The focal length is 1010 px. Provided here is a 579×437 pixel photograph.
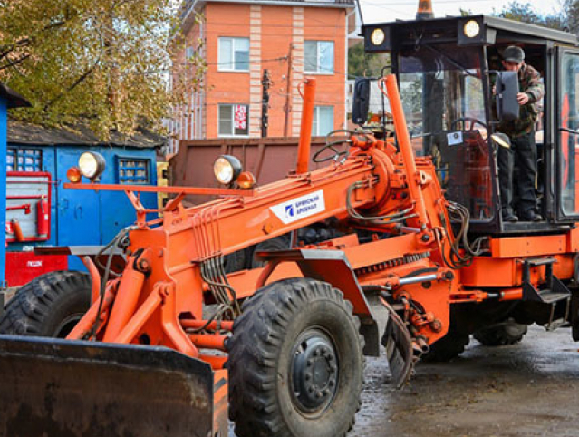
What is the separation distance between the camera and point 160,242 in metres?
6.53

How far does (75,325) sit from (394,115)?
319 centimetres

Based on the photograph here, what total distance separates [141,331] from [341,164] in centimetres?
263

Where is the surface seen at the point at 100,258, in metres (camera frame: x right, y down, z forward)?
(-1.29, 0.28, 6.88)

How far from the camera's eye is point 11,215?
54.3 feet

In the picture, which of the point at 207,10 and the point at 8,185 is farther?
the point at 207,10

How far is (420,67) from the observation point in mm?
9373

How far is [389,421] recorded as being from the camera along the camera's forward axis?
26.2 feet

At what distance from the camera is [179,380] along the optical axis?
552cm

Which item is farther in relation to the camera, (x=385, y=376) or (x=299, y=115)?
(x=299, y=115)

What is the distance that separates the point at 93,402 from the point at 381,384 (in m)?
4.38

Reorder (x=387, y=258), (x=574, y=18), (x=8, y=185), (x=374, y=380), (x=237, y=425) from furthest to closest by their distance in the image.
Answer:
(x=574, y=18) → (x=8, y=185) → (x=374, y=380) → (x=387, y=258) → (x=237, y=425)

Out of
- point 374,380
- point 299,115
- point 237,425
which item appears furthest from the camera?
point 299,115

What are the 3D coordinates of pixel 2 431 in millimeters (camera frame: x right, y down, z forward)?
(-1726, 1277, 6047)

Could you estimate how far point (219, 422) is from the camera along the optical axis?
544 centimetres

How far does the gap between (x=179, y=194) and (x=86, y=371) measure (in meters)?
1.67

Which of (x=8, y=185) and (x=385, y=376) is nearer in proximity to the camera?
(x=385, y=376)

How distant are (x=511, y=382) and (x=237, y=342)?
4.61 m

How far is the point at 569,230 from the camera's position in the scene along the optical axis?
32.9ft

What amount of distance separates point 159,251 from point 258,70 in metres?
38.6

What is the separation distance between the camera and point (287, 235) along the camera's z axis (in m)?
8.84

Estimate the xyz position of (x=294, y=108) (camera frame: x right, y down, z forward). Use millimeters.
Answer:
(245, -4943, 45236)

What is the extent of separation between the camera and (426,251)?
8.64 meters
